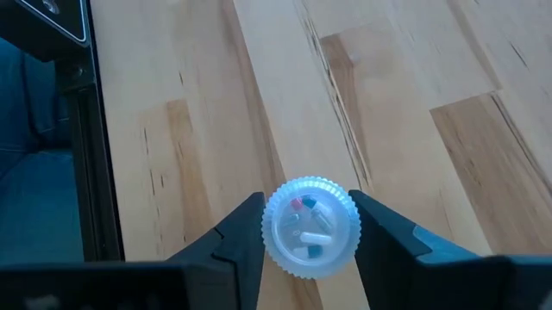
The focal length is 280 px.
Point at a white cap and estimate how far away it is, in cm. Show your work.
Pixel: (311, 220)
Opposite edges: (310, 176), (310, 277)
Size in the image = 277 − 176 = 101 px
True size ≈ 3.3 cm
Distance = focal length × true size ÷ size in the image = 280 × 3.3 ÷ 101 = 9.1 cm
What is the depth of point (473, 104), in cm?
15.3
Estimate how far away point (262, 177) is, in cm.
15.3
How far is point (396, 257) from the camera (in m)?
0.067
